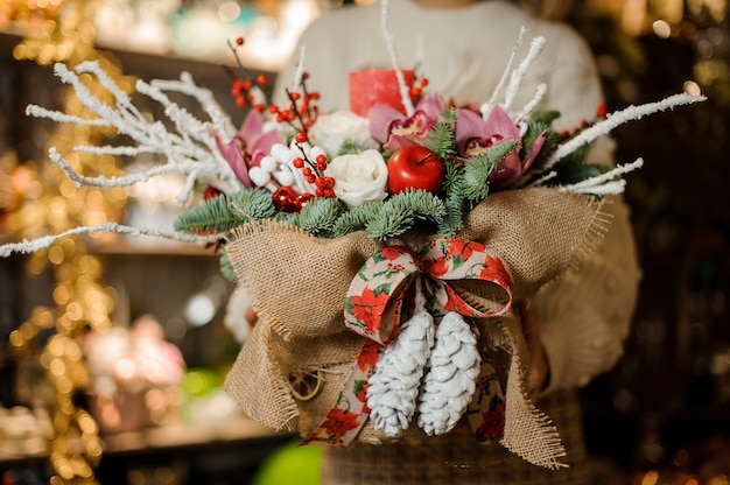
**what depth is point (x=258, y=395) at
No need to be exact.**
135 centimeters

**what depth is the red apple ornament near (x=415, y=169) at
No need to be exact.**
131 centimeters

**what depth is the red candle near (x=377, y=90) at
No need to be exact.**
148 centimeters

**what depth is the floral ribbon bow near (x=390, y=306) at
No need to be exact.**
130 centimeters

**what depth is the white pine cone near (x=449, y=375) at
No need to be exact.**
129 centimeters

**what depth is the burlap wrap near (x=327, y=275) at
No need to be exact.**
130 centimeters

